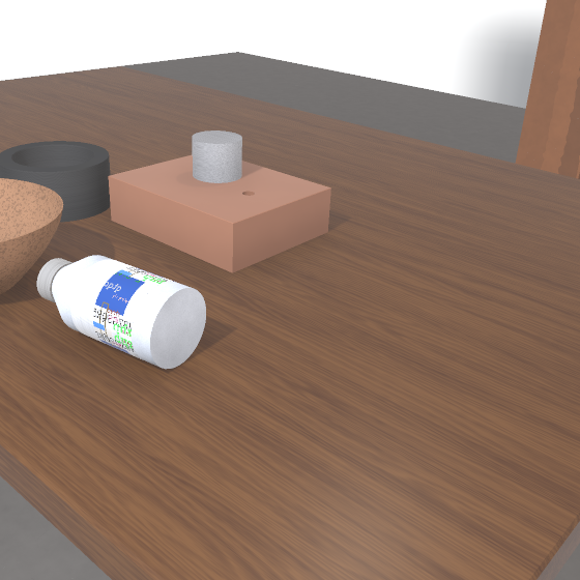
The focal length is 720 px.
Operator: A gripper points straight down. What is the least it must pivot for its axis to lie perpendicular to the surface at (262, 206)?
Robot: 2 deg
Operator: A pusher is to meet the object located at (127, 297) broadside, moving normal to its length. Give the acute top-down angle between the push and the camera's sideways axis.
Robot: 58 deg
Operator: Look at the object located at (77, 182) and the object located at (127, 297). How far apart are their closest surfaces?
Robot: 16.5cm
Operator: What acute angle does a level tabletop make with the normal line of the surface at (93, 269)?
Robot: 72 deg
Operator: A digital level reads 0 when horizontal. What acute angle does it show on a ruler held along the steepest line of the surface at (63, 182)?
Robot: 90 deg
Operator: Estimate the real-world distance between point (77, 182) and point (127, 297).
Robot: 25.7cm
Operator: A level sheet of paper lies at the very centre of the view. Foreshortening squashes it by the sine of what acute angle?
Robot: 27 deg
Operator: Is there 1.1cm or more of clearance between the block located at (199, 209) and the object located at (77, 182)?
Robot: yep
